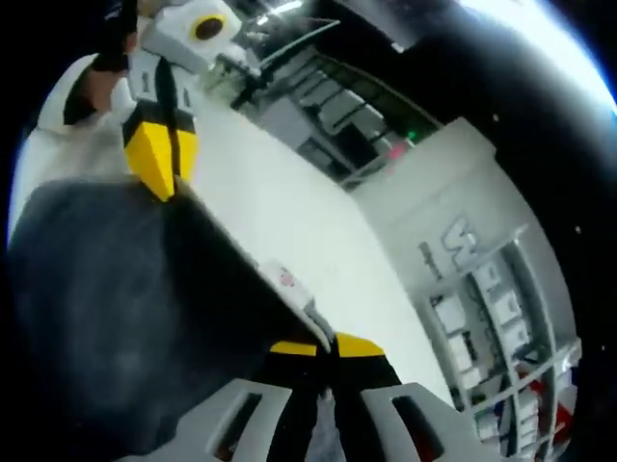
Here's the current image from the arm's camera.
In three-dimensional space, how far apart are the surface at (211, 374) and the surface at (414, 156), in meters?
2.80 meters
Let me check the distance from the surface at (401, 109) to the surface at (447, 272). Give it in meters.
They're about 3.03 meters apart.
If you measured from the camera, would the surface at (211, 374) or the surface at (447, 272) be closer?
The surface at (211, 374) is closest.
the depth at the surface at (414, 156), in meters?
About 2.31 meters from the camera.
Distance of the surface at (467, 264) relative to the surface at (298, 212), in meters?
Best guess: 2.41 meters.
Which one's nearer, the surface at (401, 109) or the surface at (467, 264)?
The closer one is the surface at (467, 264).
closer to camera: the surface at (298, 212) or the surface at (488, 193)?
Looks like the surface at (298, 212).
